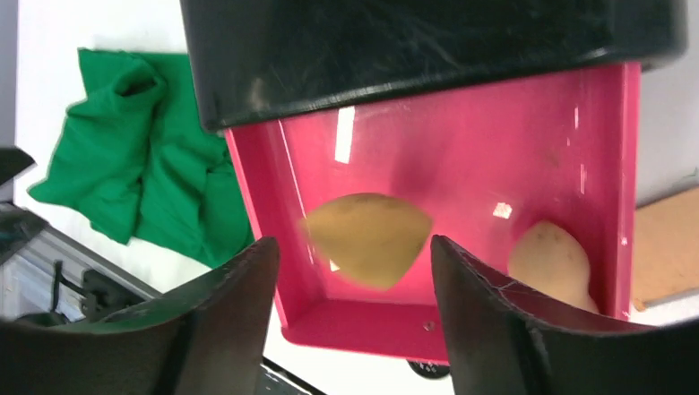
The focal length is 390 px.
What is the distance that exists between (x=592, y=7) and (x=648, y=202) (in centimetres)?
20.9

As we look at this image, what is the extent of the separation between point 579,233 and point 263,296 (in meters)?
0.14

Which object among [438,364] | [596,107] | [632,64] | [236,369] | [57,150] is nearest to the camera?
[236,369]

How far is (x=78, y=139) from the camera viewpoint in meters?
0.40

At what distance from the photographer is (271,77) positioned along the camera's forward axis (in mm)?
151

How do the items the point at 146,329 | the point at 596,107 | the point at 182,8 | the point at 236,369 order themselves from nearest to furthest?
the point at 146,329 → the point at 236,369 → the point at 596,107 → the point at 182,8

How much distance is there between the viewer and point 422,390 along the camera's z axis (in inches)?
13.74

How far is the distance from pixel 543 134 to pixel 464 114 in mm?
34

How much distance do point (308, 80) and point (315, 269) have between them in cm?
12.6

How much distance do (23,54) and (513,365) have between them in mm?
671

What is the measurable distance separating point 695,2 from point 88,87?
54.9 centimetres

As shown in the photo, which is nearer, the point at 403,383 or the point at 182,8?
the point at 182,8

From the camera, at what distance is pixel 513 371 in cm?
7.2

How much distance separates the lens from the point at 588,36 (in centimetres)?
10.8

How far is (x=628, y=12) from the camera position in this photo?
0.11 m

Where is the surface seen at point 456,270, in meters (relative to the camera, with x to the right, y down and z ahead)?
(0.032, 0.021, 0.113)

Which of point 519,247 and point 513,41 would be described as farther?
point 519,247

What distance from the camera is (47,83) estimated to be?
0.50 metres

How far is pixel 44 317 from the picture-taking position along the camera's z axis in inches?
17.28

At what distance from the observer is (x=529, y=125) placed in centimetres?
16.3

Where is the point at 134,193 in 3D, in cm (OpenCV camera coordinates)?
(-24.2, -0.4, 44.0)

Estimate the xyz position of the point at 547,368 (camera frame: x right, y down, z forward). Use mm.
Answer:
(31, 27, 59)

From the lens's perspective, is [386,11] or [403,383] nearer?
[386,11]
